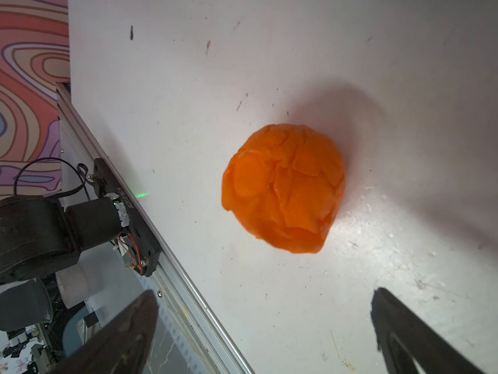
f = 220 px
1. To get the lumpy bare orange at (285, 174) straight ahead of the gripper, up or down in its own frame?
Up
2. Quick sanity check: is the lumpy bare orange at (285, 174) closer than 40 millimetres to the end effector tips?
No
